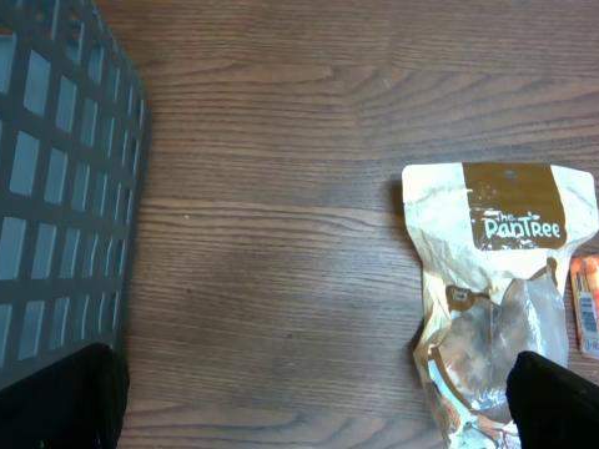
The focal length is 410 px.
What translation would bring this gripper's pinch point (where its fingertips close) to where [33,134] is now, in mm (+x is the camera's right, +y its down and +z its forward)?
(-119, -74, 85)

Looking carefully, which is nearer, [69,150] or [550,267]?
[69,150]

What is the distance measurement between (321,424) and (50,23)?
30.5 cm

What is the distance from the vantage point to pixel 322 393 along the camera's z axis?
0.314 m

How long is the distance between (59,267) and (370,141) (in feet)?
0.783

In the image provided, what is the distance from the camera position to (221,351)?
0.323 m

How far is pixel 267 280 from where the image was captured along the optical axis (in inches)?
12.88

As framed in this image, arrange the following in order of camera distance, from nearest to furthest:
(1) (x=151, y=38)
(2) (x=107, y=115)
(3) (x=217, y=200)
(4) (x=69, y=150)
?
(4) (x=69, y=150)
(2) (x=107, y=115)
(3) (x=217, y=200)
(1) (x=151, y=38)

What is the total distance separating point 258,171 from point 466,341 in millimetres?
205

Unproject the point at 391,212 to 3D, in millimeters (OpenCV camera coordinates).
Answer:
(75, -10, 328)

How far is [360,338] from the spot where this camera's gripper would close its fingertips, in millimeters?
233

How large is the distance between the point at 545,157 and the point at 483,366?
0.180 metres

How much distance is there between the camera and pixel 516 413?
0.091 metres

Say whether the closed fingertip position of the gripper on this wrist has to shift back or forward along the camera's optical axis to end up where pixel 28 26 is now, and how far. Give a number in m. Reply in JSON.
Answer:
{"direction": "forward", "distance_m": 0.077}

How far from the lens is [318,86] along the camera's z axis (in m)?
0.345

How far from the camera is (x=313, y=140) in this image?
1.113 feet

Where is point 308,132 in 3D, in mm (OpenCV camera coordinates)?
(8, -77, 340)

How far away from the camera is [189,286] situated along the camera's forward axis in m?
0.331

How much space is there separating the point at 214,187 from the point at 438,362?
0.218 meters

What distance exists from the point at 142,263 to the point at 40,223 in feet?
0.477

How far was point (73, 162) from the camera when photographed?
21.8cm

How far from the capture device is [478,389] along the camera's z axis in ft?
0.863

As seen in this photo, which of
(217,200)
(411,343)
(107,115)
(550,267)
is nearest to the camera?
(107,115)

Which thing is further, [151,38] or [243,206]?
[151,38]

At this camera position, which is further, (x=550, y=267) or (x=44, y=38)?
(x=550, y=267)

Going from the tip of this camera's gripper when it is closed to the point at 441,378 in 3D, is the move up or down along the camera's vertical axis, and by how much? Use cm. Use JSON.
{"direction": "down", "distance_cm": 7.0}

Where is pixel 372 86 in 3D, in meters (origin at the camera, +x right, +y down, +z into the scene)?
(0.062, -0.117, 0.342)
